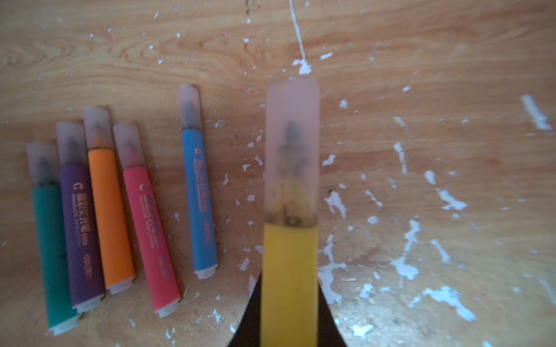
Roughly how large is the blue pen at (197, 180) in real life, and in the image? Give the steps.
Actual size: about 13.7 cm
Opposite edges: (188, 84), (206, 277)
Size in pixels = sqrt((206 - 188)^2 + (277 - 84)^2) = 194 px
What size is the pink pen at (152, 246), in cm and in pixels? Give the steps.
Actual size: about 13.6 cm
Opposite edges: (122, 124), (169, 313)
Size in pixels = sqrt((169 - 122)^2 + (313 - 124)^2) = 195 px
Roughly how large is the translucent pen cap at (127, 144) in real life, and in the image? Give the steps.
Actual size: about 3.5 cm
Opposite edges: (123, 123), (133, 167)
Size in pixels = sqrt((133 - 123)^2 + (167 - 123)^2) = 45 px
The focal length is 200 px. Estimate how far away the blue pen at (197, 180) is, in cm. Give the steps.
Distance = focal length * actual size / size in pixels = 200 * 13.7 / 194 = 14.1 cm
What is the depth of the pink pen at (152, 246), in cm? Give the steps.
Distance = focal length * actual size / size in pixels = 200 * 13.6 / 195 = 13.9 cm
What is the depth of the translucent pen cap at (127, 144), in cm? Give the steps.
Distance = focal length * actual size / size in pixels = 200 * 3.5 / 45 = 15.6 cm
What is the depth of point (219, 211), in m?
0.148
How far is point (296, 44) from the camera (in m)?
0.168
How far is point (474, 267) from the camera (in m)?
0.129
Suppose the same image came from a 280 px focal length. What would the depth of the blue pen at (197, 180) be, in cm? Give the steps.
Distance = focal length * actual size / size in pixels = 280 * 13.7 / 194 = 19.8 cm
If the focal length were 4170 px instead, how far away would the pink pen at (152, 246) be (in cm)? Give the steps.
Distance = focal length * actual size / size in pixels = 4170 * 13.6 / 195 = 290.8 cm
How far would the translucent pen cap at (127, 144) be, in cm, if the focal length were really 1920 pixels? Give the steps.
Distance = focal length * actual size / size in pixels = 1920 * 3.5 / 45 = 149.3 cm
